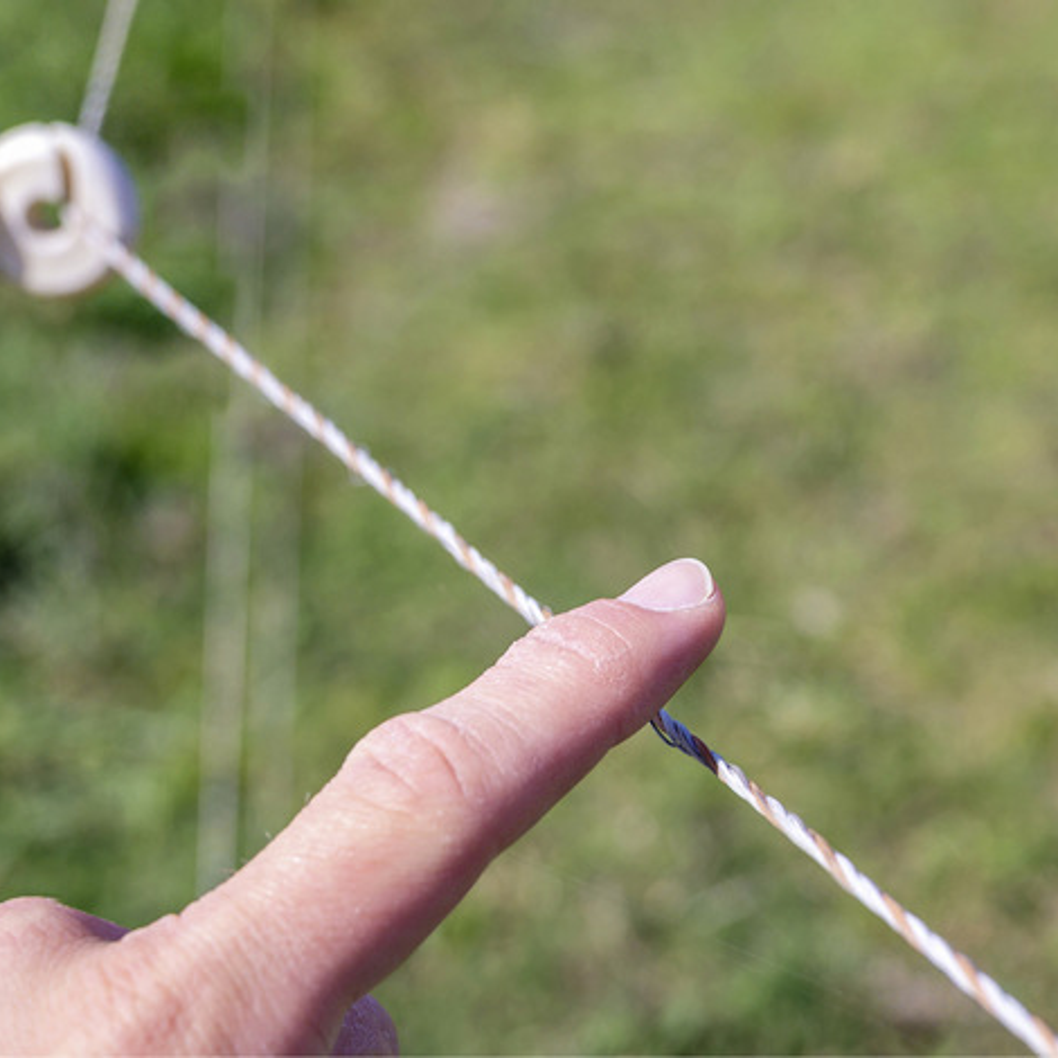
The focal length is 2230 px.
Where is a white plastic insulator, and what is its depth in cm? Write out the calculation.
Location: (48, 205)
Endpoints: (39, 293), (57, 122)
Apparent span = √((57 - 39)² + (293 - 122)²) = 172 px
Real span ≈ 4.0 cm
Distance = focal length · real span / apparent span = 2230 · 4.0 / 172 = 51.9 cm
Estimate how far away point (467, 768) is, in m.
0.317
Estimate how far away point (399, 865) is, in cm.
31.0
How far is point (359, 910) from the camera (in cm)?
30.6
